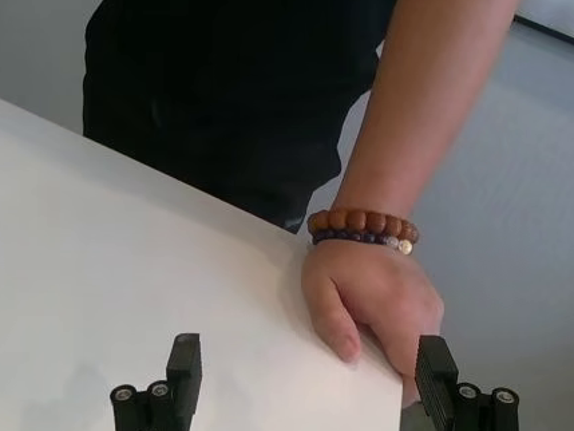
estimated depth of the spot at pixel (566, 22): 42.0 inches
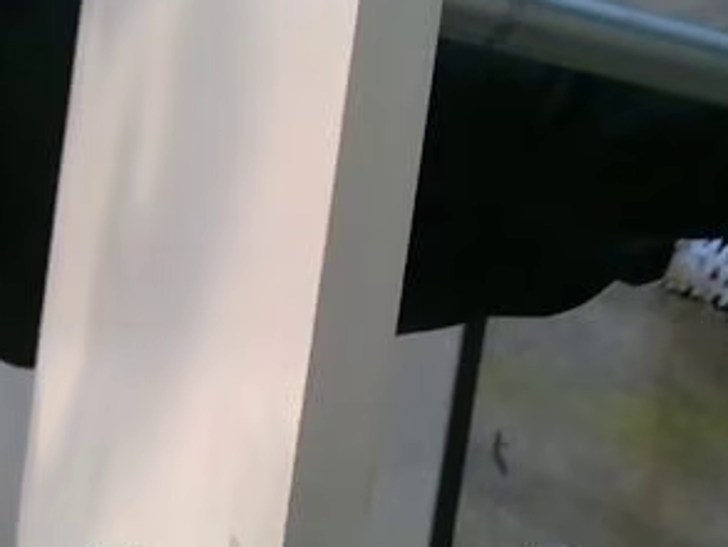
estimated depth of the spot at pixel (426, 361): 66.3 inches
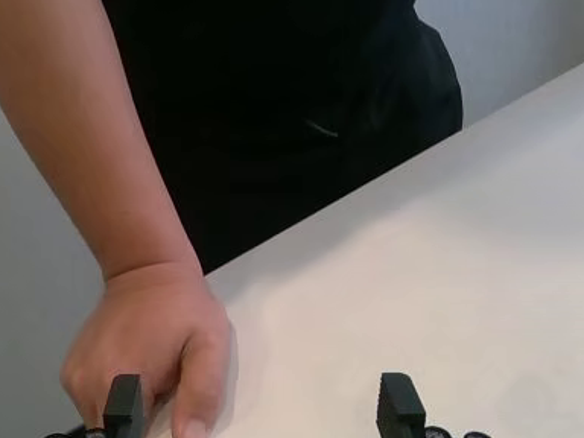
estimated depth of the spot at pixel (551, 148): 15.8 inches
